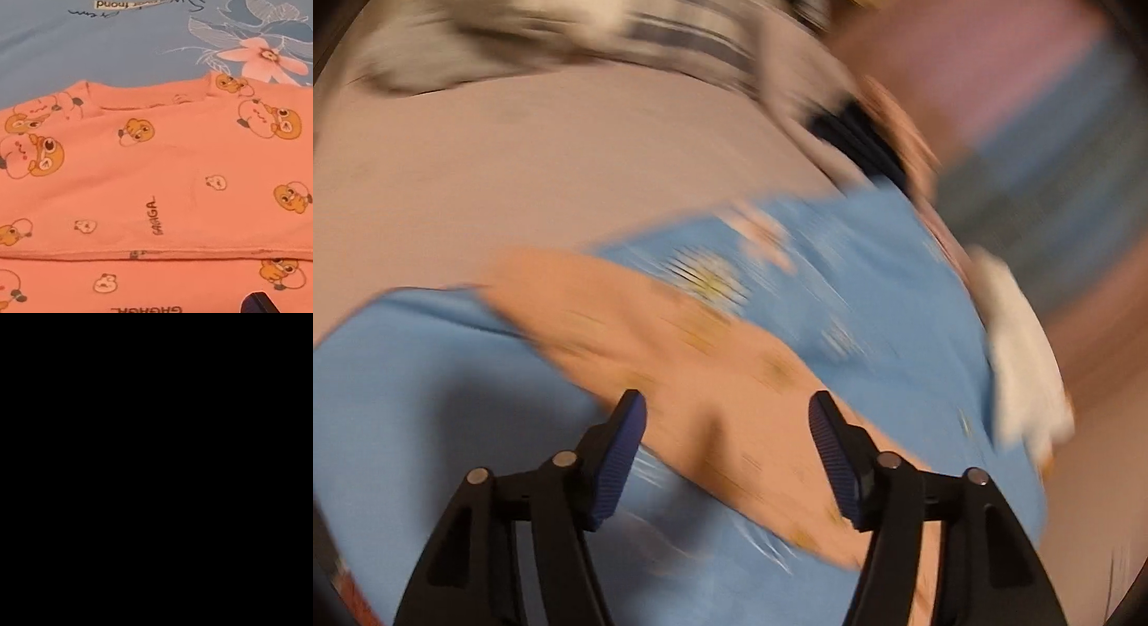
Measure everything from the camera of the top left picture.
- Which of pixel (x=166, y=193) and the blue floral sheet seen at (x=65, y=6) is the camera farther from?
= blue floral sheet seen at (x=65, y=6)
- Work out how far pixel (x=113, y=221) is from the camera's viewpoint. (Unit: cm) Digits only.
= 19.7
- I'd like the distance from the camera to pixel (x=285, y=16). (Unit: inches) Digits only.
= 14.6
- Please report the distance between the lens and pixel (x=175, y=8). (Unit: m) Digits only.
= 0.410
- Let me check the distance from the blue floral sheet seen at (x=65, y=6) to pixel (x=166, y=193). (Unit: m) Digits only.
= 0.339
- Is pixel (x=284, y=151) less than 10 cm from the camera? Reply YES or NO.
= NO
